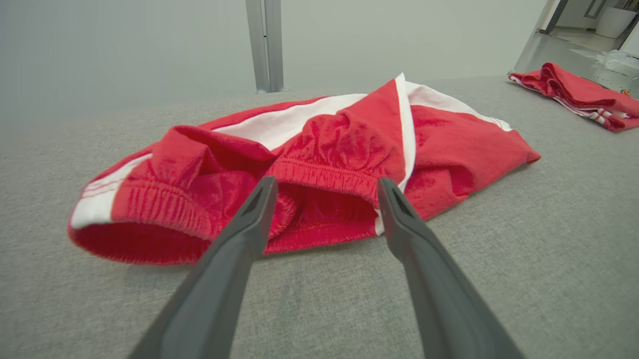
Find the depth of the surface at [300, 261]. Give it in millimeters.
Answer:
147 millimeters
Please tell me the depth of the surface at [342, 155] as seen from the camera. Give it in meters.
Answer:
0.145 meters
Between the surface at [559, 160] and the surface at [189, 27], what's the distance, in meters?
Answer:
0.661 meters
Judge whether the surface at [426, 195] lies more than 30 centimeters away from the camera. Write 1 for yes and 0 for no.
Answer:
0
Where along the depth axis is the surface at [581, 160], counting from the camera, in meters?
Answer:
0.247 meters
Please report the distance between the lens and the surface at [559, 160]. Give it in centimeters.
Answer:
24.4 centimeters
